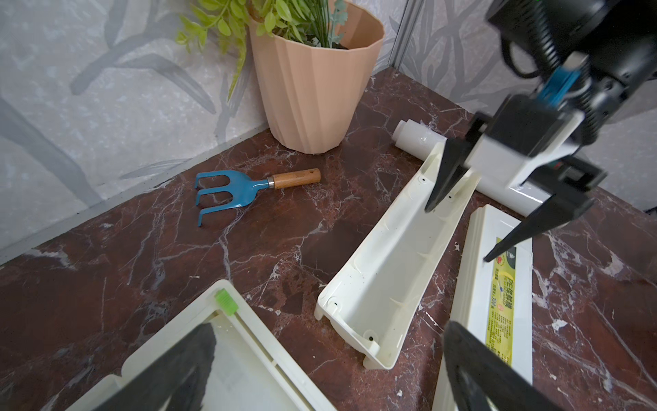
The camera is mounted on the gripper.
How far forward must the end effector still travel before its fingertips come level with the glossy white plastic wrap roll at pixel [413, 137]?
38.7 centimeters

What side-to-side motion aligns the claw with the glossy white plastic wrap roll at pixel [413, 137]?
right: 16.6 centimeters

